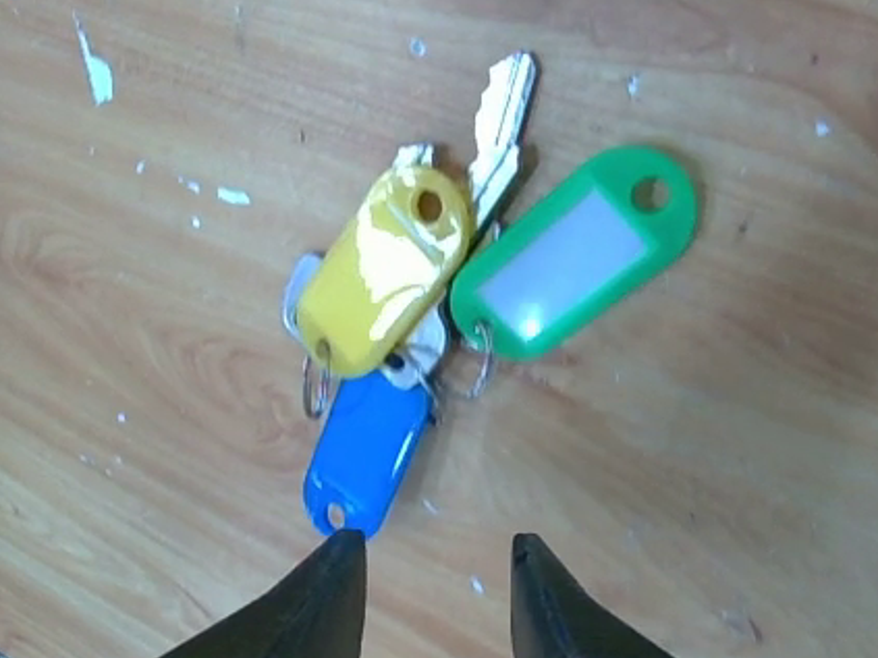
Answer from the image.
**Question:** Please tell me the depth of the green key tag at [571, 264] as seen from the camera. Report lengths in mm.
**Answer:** 137 mm.

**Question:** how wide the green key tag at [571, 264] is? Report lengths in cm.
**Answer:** 2.1 cm.

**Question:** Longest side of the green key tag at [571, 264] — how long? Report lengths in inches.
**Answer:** 1.9 in.

